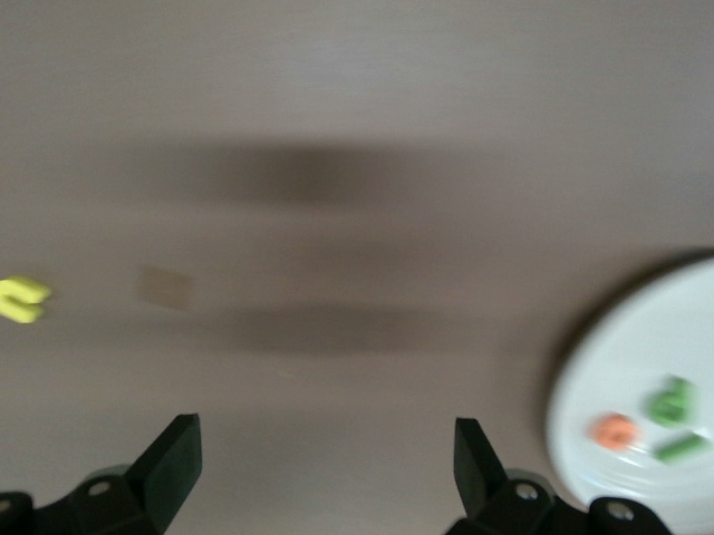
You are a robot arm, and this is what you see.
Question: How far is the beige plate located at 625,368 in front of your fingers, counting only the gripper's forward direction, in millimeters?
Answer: 101 millimeters

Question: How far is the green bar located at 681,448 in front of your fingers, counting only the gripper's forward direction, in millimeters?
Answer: 112 millimeters

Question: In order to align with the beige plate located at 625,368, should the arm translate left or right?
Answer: right

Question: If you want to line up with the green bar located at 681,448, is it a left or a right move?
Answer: right

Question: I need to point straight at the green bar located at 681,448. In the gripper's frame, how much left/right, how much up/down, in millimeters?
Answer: right 226 millimeters, then down 74 millimeters

